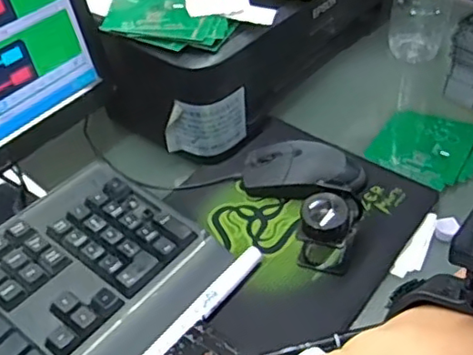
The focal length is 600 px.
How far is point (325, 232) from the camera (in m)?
0.470
